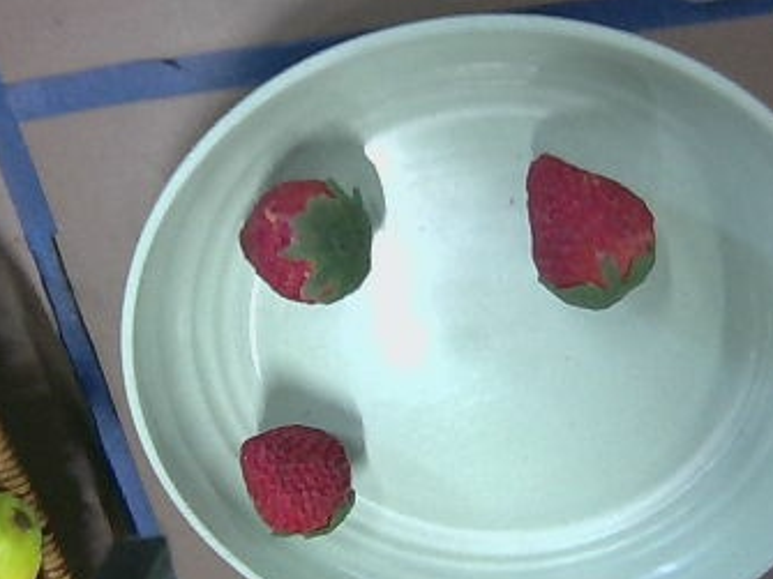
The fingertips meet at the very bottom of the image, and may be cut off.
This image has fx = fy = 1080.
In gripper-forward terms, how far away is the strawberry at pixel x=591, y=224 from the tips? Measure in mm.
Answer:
Approximately 102 mm.
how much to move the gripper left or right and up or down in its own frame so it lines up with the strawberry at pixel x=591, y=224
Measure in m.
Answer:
0.027 m to the right, 0.034 m up.
